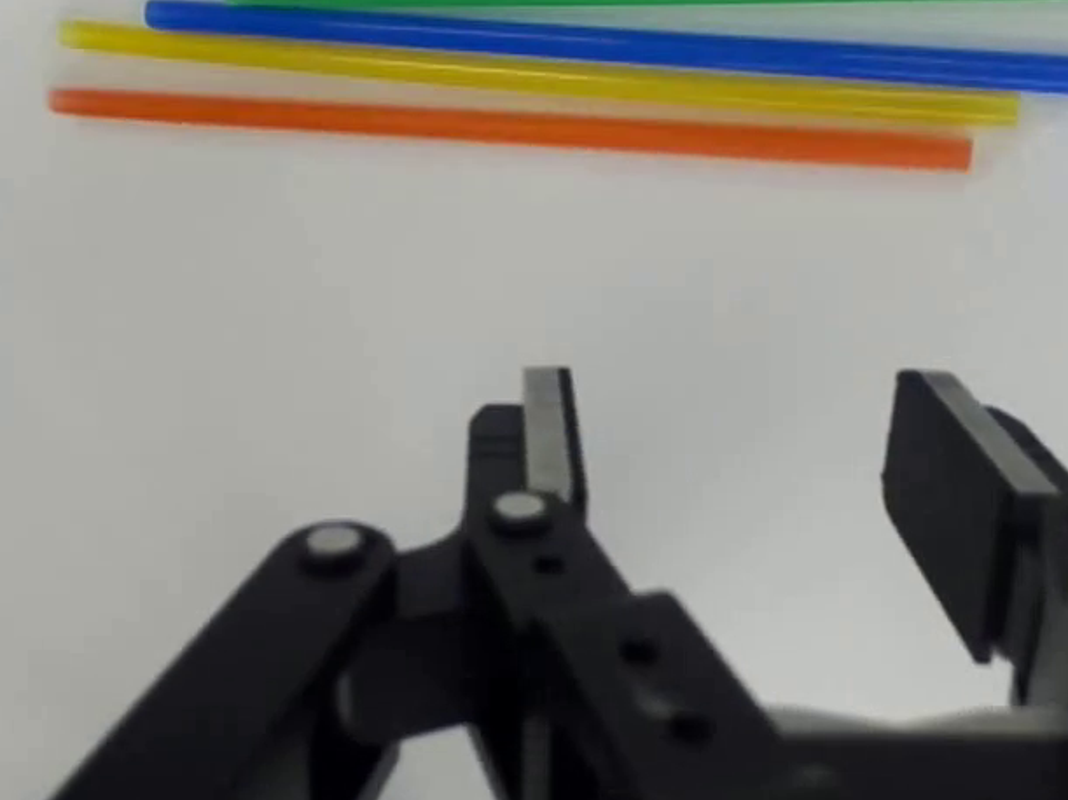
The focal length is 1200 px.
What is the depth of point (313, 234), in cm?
34.0
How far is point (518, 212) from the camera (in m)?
0.314
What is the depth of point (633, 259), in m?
0.309
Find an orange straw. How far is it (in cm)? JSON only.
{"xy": [887, 149], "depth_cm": 27.5}
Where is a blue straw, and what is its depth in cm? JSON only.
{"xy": [792, 58], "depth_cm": 27.1}
